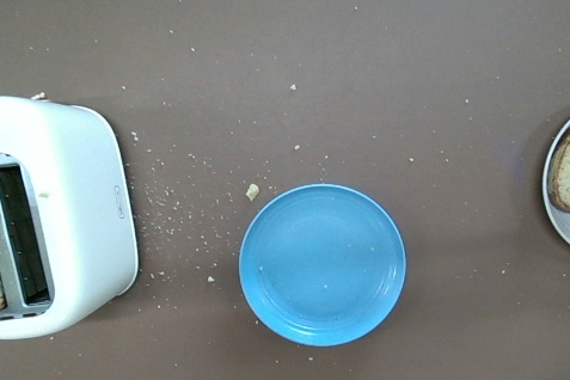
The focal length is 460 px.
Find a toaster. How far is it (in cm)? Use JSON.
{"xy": [42, 159], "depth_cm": 40.1}
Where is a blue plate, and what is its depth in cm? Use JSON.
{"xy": [324, 251], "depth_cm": 56.4}
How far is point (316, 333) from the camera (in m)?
0.569
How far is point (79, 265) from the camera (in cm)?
42.5
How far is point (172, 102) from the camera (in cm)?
54.5
